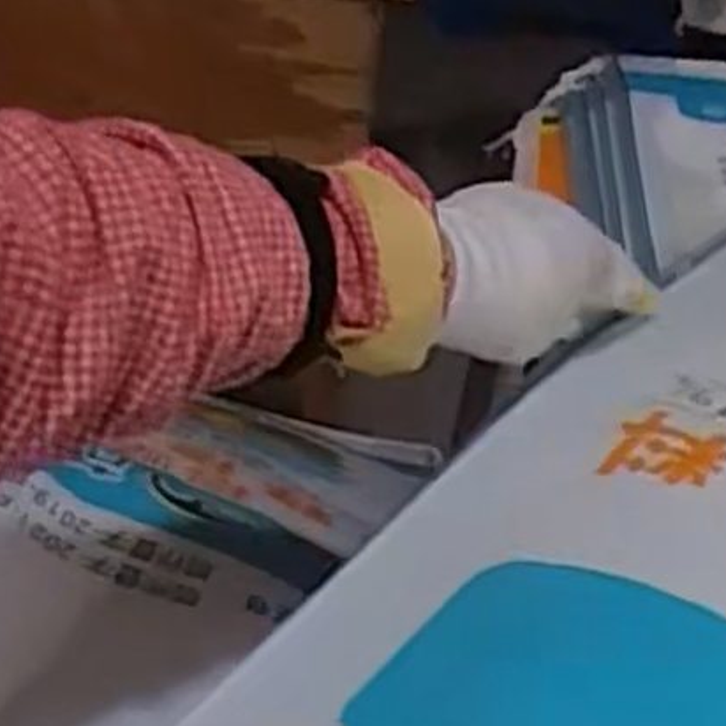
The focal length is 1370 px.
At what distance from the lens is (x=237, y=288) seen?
0.407 metres

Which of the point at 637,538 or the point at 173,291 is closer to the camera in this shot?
the point at 173,291

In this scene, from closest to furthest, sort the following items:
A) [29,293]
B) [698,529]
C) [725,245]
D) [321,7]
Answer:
[29,293] → [698,529] → [725,245] → [321,7]

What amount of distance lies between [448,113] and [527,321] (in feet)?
2.339

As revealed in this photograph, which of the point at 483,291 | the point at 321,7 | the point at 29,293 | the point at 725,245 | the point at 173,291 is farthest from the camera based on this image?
the point at 321,7

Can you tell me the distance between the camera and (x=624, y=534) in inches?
19.00

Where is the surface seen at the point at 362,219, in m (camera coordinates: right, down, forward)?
(0.000, -0.048, 0.458)

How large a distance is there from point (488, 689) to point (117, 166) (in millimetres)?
183

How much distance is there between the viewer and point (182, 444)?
82.8 centimetres

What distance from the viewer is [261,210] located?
0.422m

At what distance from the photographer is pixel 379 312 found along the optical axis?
0.449 meters

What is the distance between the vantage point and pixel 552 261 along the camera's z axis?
0.549 m

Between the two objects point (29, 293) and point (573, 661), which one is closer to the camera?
point (29, 293)

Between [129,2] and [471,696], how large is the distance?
947 millimetres

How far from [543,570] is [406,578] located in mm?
50

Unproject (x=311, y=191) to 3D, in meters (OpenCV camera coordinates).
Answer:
(-0.018, -0.058, 0.462)

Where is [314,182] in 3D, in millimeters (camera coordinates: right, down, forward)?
(-16, -61, 463)

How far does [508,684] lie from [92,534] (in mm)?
279

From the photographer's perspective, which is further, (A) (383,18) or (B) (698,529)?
(A) (383,18)

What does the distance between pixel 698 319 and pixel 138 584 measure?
11.37 inches

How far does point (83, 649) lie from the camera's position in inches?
22.09

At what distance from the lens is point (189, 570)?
0.624m

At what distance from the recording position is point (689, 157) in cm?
90.1
